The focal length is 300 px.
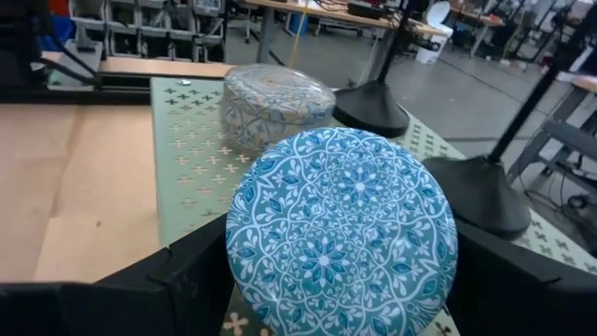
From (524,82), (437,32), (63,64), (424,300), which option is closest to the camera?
(424,300)

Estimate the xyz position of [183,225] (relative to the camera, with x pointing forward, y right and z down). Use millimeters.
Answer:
(113, -44, 20)

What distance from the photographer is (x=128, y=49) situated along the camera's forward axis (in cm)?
180.3

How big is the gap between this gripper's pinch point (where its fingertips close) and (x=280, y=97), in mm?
67

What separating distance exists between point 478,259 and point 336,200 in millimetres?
38

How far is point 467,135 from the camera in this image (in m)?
2.799

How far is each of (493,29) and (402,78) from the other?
2.439m

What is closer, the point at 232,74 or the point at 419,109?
the point at 232,74

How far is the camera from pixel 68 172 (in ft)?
0.990

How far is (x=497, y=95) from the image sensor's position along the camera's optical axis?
4.077 metres

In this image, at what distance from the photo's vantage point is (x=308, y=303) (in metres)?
0.069

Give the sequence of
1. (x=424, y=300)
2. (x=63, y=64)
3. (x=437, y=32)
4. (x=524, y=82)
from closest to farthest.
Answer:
(x=424, y=300)
(x=63, y=64)
(x=437, y=32)
(x=524, y=82)

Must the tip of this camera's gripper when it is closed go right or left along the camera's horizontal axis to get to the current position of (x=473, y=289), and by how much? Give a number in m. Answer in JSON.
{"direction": "right", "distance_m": 0.033}

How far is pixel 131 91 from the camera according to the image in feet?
1.381

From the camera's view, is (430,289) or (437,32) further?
(437,32)

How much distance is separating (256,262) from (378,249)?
0.095 ft

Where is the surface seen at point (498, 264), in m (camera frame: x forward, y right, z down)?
(0.069, 0.045, 0.021)

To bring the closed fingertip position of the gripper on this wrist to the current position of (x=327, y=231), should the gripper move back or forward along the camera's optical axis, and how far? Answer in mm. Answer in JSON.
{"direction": "back", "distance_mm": 36}

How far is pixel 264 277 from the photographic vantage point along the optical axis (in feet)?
0.233

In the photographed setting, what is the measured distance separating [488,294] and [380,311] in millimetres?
27

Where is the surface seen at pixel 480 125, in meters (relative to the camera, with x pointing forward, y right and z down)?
(3.067, 1.818, -0.464)

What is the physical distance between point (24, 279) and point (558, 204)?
2.824 m

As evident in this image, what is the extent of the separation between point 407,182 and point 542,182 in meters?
2.950

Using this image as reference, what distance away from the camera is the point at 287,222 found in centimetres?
7.5

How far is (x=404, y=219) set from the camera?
0.244ft

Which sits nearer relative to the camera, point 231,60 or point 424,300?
point 424,300

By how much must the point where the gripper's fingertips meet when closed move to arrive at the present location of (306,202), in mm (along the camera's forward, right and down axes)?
(-33, -9, -11)
